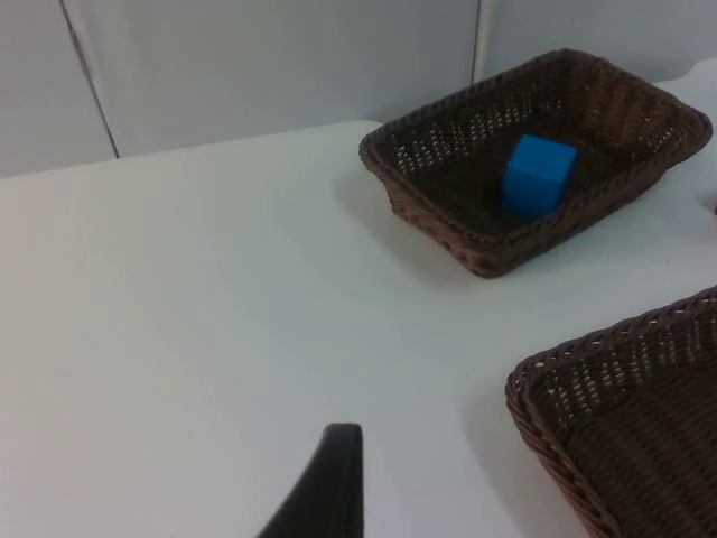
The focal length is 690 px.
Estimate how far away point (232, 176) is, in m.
0.714
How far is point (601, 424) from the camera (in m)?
0.487
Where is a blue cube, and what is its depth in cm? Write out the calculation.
Position in the image: (541, 163)
Opposite edges: (523, 215), (548, 140)
Span in pixels = √((548 - 523)² + (215 - 140)²) = 79 px
Physical span ≈ 6.9 cm
Depth = focal length · physical span / span in pixels = 690 · 6.9 / 79 = 60.3 cm
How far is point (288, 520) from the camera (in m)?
0.081
